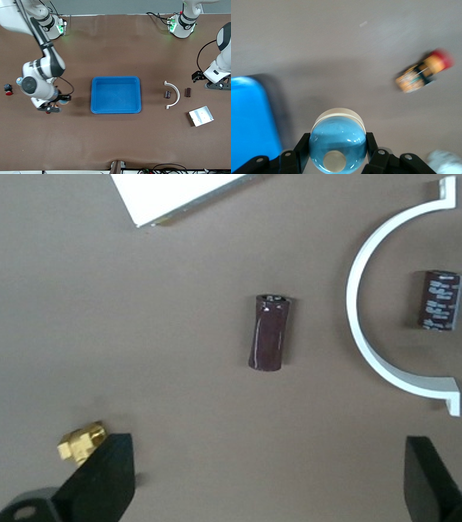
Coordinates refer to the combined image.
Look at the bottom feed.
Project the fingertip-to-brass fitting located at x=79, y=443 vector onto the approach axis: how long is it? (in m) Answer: 0.250 metres
